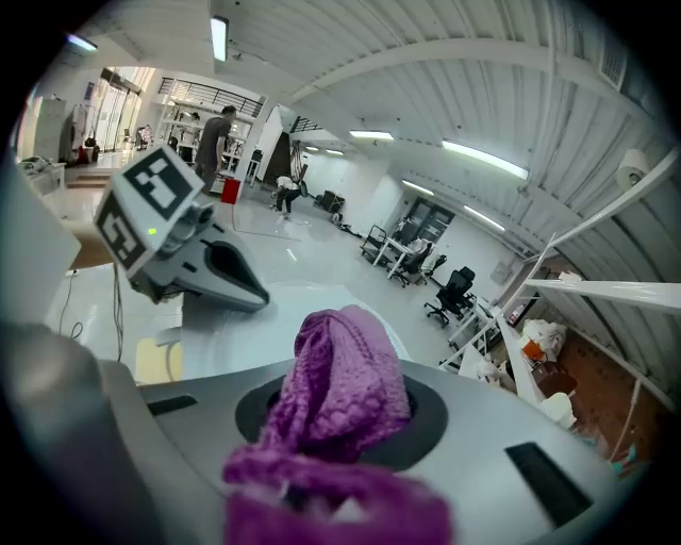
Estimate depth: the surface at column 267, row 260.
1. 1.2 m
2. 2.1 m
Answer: 2. 2.1 m
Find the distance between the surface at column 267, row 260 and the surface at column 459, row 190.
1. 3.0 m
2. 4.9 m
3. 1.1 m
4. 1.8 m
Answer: 2. 4.9 m
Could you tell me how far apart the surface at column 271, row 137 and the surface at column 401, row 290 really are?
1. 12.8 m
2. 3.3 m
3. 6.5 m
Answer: 3. 6.5 m
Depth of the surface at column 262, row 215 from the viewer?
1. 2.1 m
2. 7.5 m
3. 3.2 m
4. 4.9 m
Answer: 3. 3.2 m
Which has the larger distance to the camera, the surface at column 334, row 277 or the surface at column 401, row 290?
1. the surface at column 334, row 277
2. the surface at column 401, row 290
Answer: 2. the surface at column 401, row 290
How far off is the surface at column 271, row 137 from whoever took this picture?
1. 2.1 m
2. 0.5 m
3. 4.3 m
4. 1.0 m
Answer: 3. 4.3 m
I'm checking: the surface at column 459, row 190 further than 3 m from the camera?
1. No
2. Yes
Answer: 2. Yes
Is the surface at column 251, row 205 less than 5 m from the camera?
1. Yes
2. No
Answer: 1. Yes
